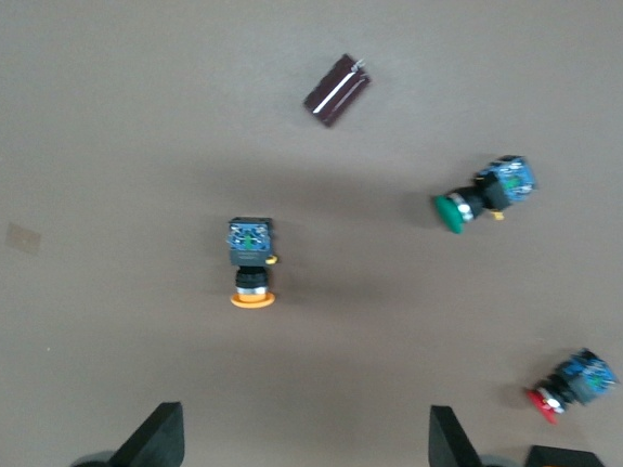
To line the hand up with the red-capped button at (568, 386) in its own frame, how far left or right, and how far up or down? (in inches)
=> right by 10 inches and down by 4 inches
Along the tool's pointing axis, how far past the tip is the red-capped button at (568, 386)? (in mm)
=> 241 millimeters
